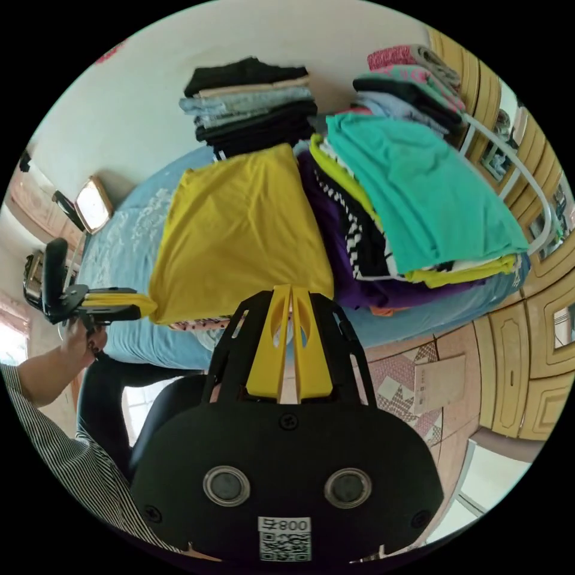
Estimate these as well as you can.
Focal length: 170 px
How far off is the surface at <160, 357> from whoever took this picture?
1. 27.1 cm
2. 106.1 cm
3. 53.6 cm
1
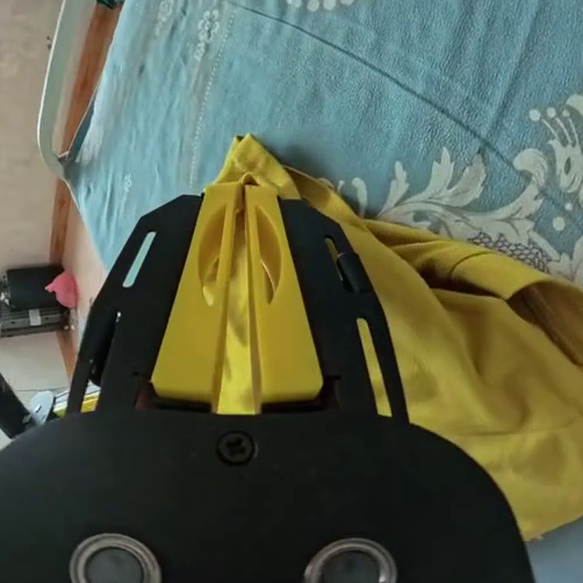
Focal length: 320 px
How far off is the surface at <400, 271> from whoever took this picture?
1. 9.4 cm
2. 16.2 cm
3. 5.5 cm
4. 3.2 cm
2
